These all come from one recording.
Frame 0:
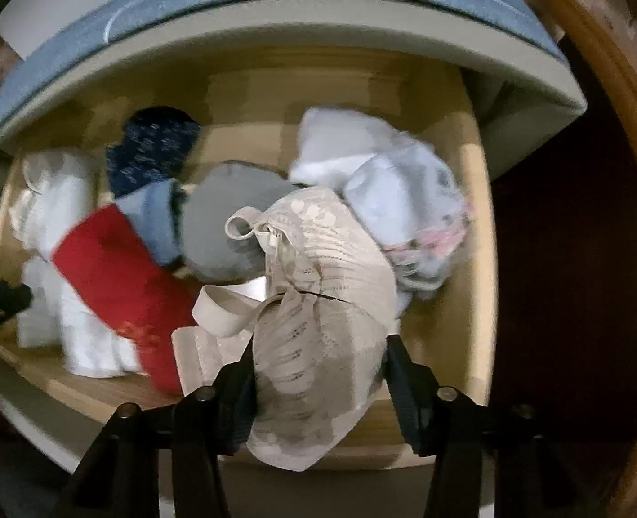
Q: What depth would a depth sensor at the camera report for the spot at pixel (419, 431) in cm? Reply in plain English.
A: The distance between the lens and the spot at pixel (419, 431) is 6.4 cm.
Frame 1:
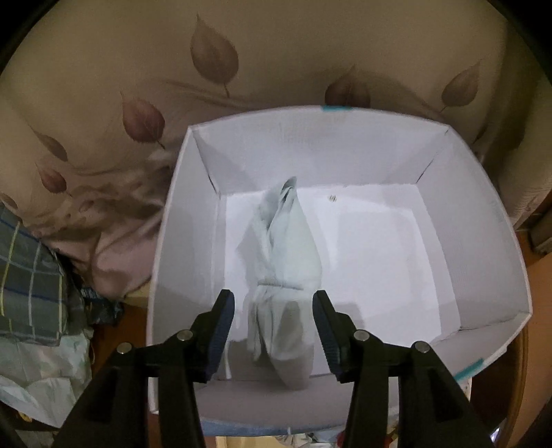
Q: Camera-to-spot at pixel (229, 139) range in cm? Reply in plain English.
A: The distance from the camera to the spot at pixel (229, 139) is 19.7 cm.
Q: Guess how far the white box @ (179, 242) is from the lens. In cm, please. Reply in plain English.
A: The distance from the camera to the white box @ (179, 242) is 16.1 cm.
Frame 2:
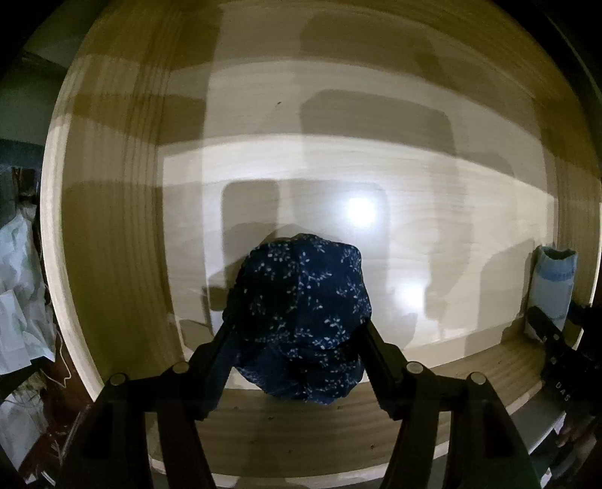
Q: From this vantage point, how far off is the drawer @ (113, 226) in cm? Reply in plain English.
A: From the lens, the drawer @ (113, 226) is about 6.6 cm away.
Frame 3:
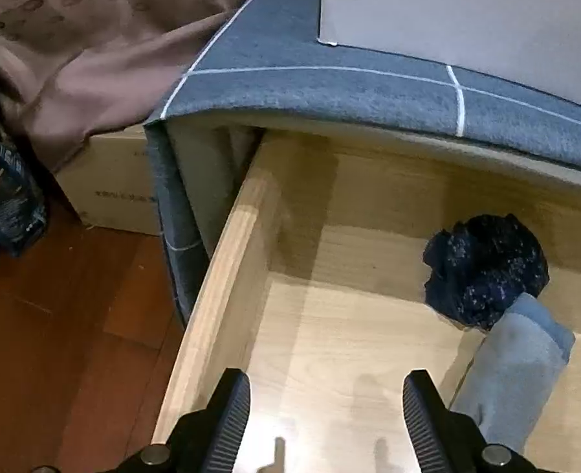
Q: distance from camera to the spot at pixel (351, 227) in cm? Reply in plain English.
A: The spot at pixel (351, 227) sits 29.5 cm from the camera.
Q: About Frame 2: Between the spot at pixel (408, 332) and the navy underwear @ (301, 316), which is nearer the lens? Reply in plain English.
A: In the depth comparison of the navy underwear @ (301, 316) and the spot at pixel (408, 332), the closer one is the navy underwear @ (301, 316).
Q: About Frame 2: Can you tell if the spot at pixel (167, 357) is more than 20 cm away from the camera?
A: No
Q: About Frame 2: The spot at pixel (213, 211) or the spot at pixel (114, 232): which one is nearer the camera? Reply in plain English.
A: Checking the spot at pixel (213, 211) against the spot at pixel (114, 232), the one with less depth is the spot at pixel (114, 232).
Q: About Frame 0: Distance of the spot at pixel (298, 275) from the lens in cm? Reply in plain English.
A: Measured from the camera, the spot at pixel (298, 275) is 10.8 cm away.
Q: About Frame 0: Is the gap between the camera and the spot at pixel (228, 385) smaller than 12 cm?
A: Yes
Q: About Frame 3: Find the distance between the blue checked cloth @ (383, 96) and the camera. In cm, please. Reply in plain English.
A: The camera is separated from the blue checked cloth @ (383, 96) by 15.4 cm.
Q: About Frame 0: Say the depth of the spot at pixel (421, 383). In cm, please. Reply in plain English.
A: The depth of the spot at pixel (421, 383) is 8.0 cm.
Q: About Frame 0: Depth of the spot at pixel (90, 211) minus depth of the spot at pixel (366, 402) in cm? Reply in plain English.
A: From the viewpoint, the spot at pixel (90, 211) is farther than the spot at pixel (366, 402) by approximately 11.7 cm.
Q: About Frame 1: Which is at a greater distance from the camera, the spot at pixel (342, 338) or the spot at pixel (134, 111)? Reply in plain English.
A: Of the spot at pixel (342, 338) and the spot at pixel (134, 111), the one sitting further away is the spot at pixel (134, 111).
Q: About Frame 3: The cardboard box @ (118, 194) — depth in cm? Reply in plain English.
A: The camera sees the cardboard box @ (118, 194) at a depth of 59.4 cm.
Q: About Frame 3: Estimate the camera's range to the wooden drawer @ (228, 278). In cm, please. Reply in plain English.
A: The wooden drawer @ (228, 278) sits 19.2 cm from the camera.
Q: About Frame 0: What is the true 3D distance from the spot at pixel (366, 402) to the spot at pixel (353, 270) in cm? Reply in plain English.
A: The direct distance between the spot at pixel (366, 402) and the spot at pixel (353, 270) works out to 5.2 cm.
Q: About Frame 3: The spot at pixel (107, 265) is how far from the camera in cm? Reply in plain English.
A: Looking through the camera, the spot at pixel (107, 265) is about 65.7 cm away.
